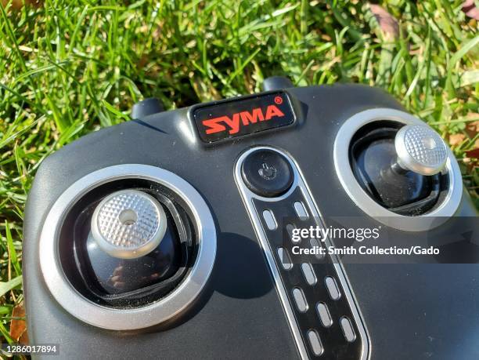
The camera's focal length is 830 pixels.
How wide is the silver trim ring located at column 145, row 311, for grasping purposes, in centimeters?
4.5
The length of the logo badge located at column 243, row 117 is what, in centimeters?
2.8
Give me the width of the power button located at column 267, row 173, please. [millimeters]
15
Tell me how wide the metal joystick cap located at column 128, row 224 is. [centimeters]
1.8
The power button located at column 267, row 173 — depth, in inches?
9.0
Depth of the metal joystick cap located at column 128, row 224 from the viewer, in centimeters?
19.9
